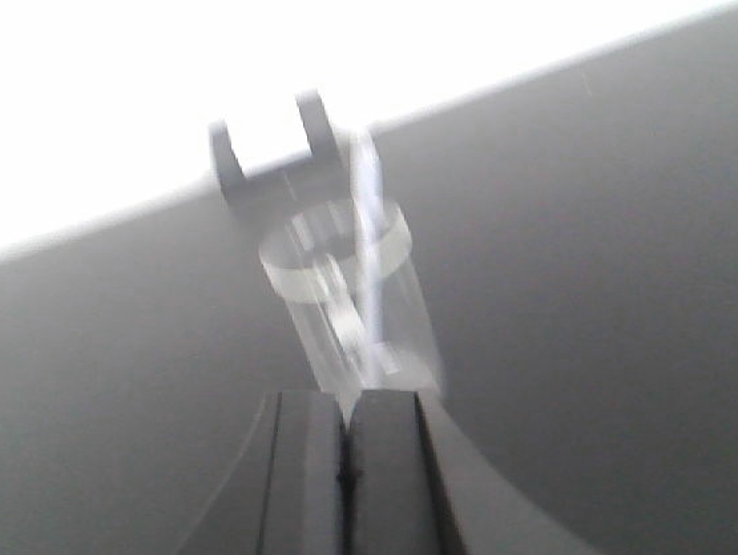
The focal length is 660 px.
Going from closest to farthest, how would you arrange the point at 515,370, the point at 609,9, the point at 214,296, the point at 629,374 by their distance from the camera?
the point at 629,374
the point at 515,370
the point at 214,296
the point at 609,9

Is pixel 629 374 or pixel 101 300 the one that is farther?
pixel 101 300

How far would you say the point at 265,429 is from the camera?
0.101m

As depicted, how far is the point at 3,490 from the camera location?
1.316 feet

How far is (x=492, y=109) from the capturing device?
74.7 cm

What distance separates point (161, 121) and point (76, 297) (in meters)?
0.270

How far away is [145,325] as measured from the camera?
54.4cm

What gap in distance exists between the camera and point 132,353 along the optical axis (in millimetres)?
509

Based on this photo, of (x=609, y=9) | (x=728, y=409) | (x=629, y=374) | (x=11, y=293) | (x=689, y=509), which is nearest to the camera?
(x=689, y=509)

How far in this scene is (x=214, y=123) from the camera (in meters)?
0.816

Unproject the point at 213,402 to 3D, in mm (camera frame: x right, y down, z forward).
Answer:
(-99, 80, 416)

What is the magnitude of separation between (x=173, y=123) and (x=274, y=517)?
799mm

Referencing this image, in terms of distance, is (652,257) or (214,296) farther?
(214,296)

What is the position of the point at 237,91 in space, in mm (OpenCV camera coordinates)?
(-162, -230, 802)

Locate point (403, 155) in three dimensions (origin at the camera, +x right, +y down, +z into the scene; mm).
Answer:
(38, -133, 711)

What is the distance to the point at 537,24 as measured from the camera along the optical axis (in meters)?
0.805

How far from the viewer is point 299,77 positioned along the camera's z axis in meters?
0.803

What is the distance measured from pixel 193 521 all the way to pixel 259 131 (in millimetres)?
547

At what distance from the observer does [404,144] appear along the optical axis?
0.743 metres

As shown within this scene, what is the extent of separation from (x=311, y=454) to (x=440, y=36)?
0.779 metres

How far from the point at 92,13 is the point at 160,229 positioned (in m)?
0.260

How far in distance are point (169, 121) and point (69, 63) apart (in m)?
0.129

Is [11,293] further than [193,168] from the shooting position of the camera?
No
